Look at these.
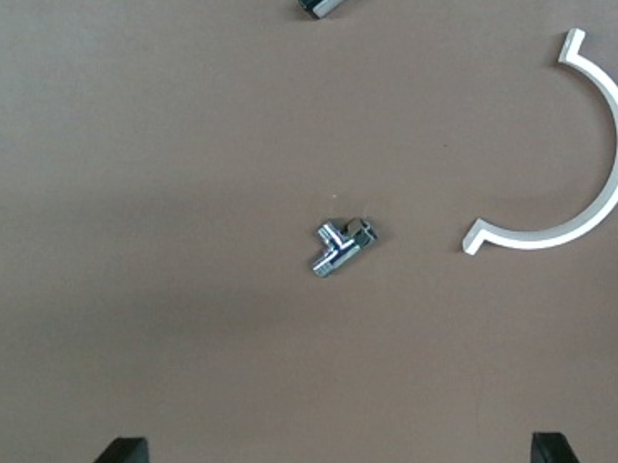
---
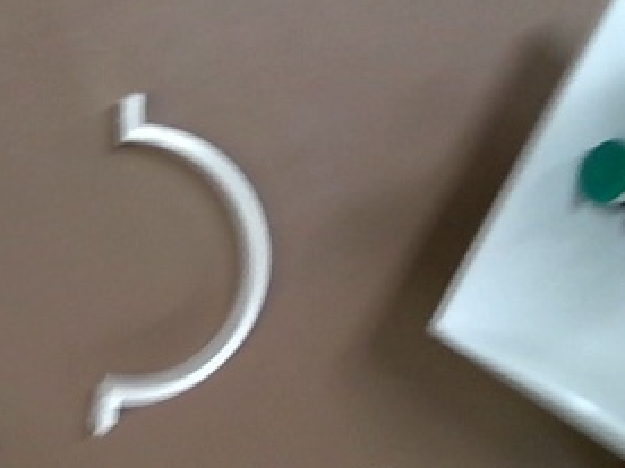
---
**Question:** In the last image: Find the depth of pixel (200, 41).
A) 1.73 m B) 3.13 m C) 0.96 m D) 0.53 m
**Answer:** D

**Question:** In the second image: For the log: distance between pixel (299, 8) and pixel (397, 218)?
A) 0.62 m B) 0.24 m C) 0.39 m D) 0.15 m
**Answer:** D

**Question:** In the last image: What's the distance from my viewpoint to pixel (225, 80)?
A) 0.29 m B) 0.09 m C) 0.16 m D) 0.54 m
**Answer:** D

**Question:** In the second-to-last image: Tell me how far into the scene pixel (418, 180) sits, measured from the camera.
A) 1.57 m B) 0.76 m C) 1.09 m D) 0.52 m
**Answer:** D

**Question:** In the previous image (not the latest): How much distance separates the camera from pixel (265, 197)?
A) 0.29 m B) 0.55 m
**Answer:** B

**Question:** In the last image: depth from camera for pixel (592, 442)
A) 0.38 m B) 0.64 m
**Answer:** B

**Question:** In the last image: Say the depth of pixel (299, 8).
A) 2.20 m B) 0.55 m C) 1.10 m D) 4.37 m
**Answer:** B

